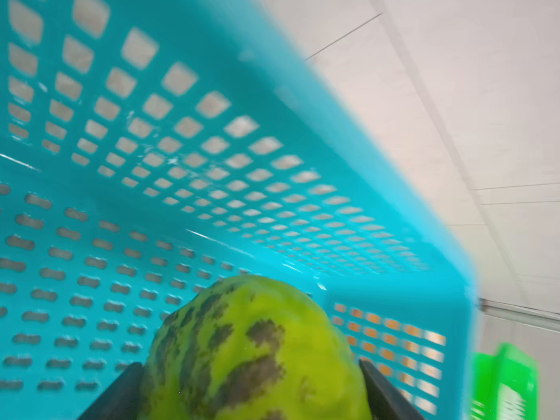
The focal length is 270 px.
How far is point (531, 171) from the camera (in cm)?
25.9
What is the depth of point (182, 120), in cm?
8.4
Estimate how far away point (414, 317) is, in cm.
20.0
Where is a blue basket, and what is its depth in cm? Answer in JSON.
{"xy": [119, 150], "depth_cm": 10.3}
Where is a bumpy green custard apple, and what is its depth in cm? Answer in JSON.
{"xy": [254, 376], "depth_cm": 6.0}
